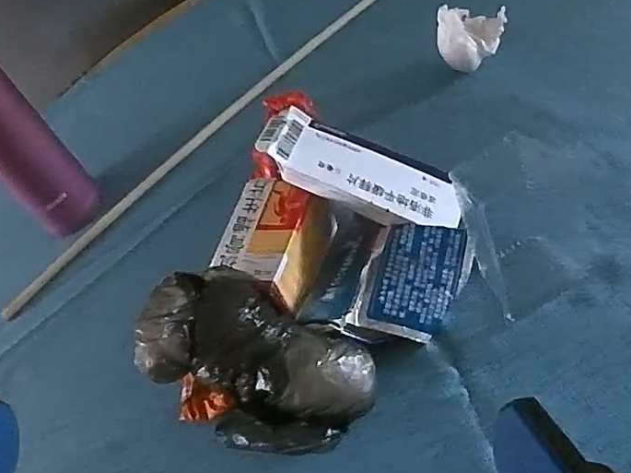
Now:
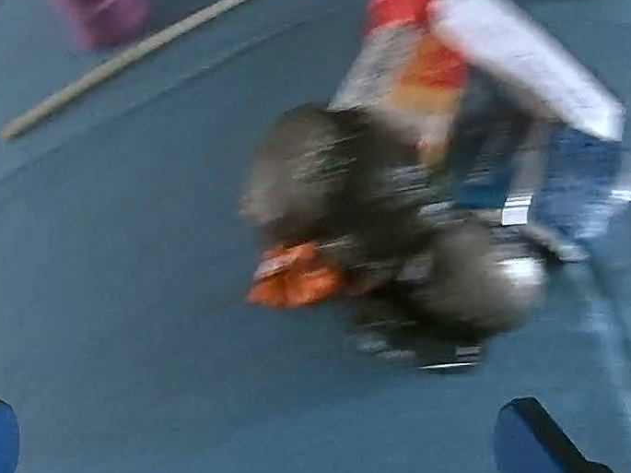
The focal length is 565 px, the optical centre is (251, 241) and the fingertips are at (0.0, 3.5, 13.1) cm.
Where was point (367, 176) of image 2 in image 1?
[214, 321]
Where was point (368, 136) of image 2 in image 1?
[209, 292]
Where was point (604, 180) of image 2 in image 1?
[447, 264]
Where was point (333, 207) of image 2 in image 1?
[187, 351]
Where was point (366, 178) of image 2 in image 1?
[214, 322]
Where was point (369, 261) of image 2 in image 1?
[233, 381]
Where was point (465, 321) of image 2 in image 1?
[311, 413]
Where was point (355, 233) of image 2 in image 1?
[209, 366]
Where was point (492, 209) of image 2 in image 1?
[331, 320]
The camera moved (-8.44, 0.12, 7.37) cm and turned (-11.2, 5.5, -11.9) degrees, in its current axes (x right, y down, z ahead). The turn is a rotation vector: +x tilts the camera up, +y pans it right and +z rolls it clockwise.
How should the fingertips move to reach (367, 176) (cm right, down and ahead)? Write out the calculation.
Match in image 1: (214, 321)
Lens distortion: small
Corrected for the turn = (214, 321) rotated by (11.2, -5.5, 11.9) degrees = (155, 196)
Disparity in x = 155 − 367 = -212 px
Pixels from centre = 155 − 251 = -96 px
Depth = (focal length × move right − pixels from centre × move ahead) ÷ disparity = (565 × (-8.44) − (-96) × 7.37) ÷ (-212) = (-4768.6 − (-707.52)) ÷ (-212) = -4061.08 ÷ (-212) = 19.2 cm
Right of the camera = (x − centre x) × depth ÷ focal length = (367 − 251) × 19.2 ÷ 565 = 3.9 cm
Down from the camera = (y − centre y) × depth ÷ focal length = (176 − 241) × 19.2 ÷ 565 = -2.2 cm
From the fingertips = (right, down, depth) − fingertips = (3.9, -2.2, 19.2) − (0.0, 3.5, 13.1) = (3.9, -5.7, 6.1) cm
Would closing now pinch that exact spot? no
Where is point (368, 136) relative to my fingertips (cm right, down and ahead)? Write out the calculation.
Match in image 1: (209, 292)
Lens distortion: small
Corrected for the turn = (209, 292) rotated by (11.2, -5.5, 11.9) degrees = (156, 166)
Disparity in x = 156 − 368 = -212 px
Pixels from centre = 156 − 251 = -95 px
Depth = (focal length × move right − pixels from centre × move ahead) ÷ disparity = (565 × (-8.44) − (-95) × 7.37) ÷ (-212) = (-4768.6 − (-700.15)) ÷ (-212) = -4068.45 ÷ (-212) = 19.2 cm
Right of the camera = (x − centre x) × depth ÷ focal length = (368 − 251) × 19.2 ÷ 565 = 4.0 cm
Down from the camera = (y − centre y) × depth ÷ focal length = (136 − 241) × 19.2 ÷ 565 = -3.6 cm
From the fingertips = (right, down, depth) − fingertips = (4.0, -3.6, 19.2) − (0.0, 3.5, 13.1) = (4.0, -7.1, 6.1) cm
Would closing now pinch that exact spot? no
